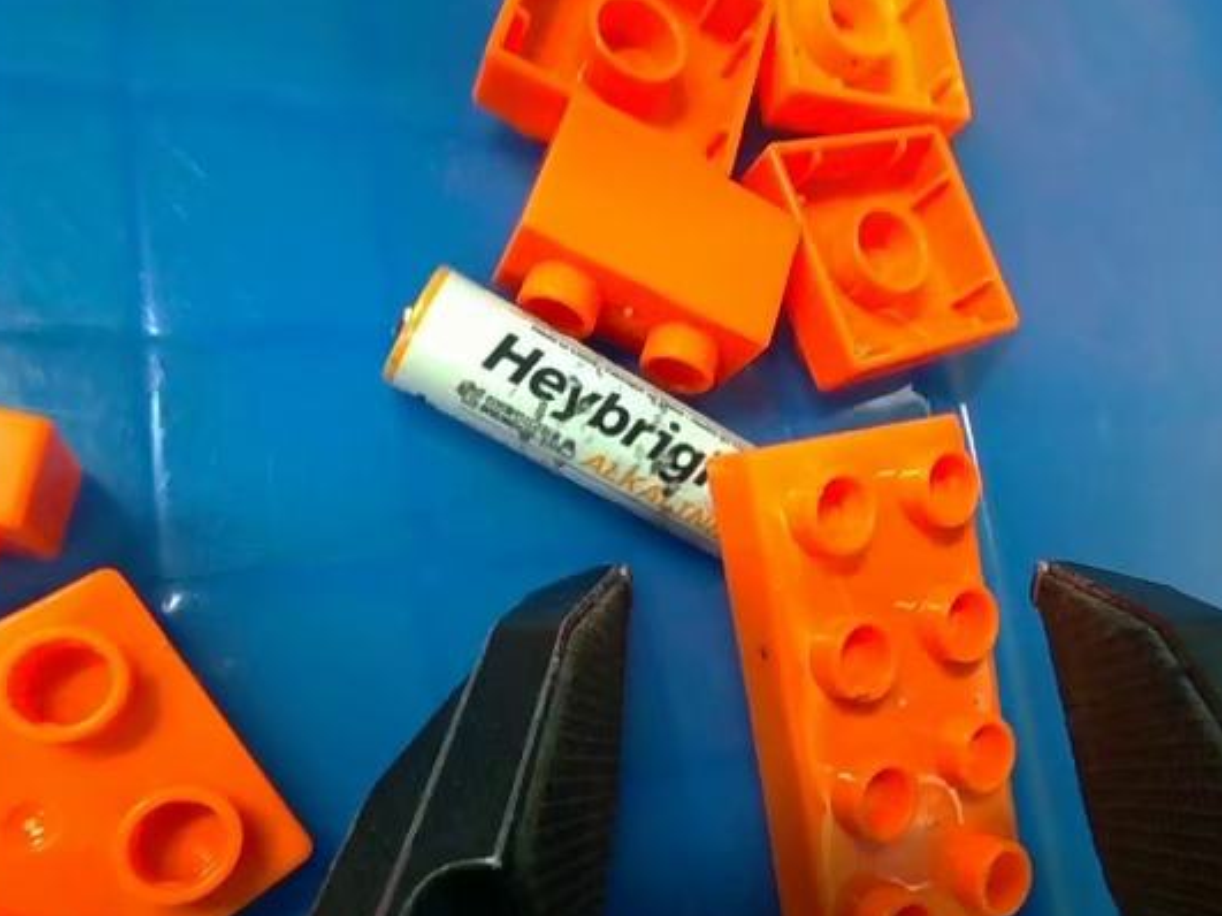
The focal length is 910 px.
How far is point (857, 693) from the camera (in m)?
0.095
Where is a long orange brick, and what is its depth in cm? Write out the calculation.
Location: (880, 712)
Opposite edges: (756, 735), (997, 694)
Span in pixels = √((997 − 756)² + (735 − 694)²) = 244 px
Physical span ≈ 2.9 cm
Depth = focal length × physical span ÷ span in pixels = 910 × 2.9 ÷ 244 = 10.8 cm
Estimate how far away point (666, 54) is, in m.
0.109
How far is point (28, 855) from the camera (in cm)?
7.0
